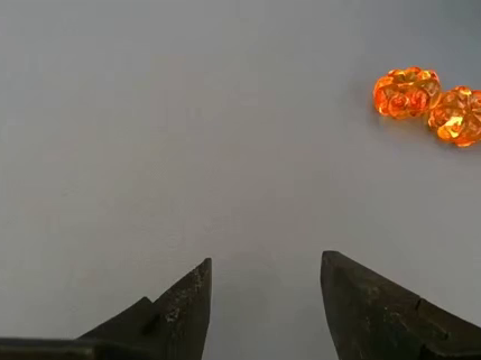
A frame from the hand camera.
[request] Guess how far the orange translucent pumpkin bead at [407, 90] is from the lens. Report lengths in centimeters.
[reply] Somewhere near 14.8 centimeters.
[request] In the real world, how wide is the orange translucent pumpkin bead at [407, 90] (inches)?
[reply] Looks like 1.0 inches.
